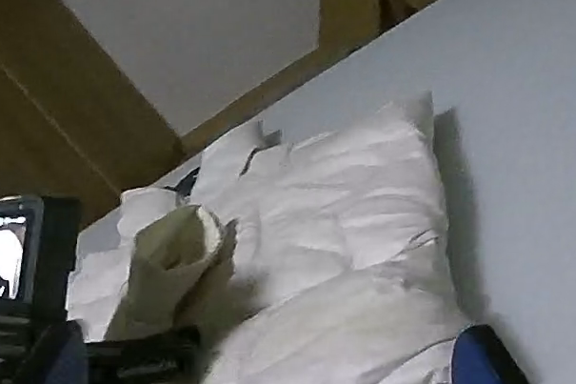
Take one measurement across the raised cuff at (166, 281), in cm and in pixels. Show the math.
Physical size ≈ 4.5 cm
Opposite edges: (130, 257), (187, 295)
Apparent size = √((187 - 130)² + (295 - 257)²) = 69 px
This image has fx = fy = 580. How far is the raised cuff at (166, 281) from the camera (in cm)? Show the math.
Depth = focal length · physical size / apparent size = 580 · 4.5 / 69 = 37.8 cm
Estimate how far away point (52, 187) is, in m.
1.45
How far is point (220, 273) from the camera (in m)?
0.40
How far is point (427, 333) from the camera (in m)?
0.26
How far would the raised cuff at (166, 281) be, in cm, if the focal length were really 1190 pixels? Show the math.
Depth = focal length · physical size / apparent size = 1190 · 4.5 / 69 = 77.6 cm
